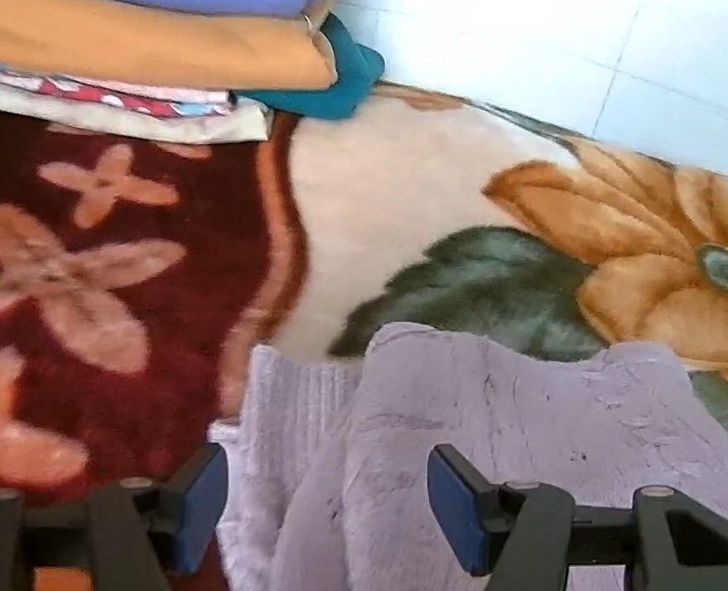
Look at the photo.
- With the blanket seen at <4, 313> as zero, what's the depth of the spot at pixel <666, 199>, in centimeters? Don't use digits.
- thirty-three centimetres
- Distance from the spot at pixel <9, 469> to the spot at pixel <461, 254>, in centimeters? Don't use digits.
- thirty-five centimetres
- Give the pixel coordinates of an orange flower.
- <708, 288>
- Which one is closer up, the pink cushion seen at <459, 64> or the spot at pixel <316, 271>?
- not in frame
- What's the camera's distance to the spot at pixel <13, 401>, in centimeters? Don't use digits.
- twenty-four centimetres
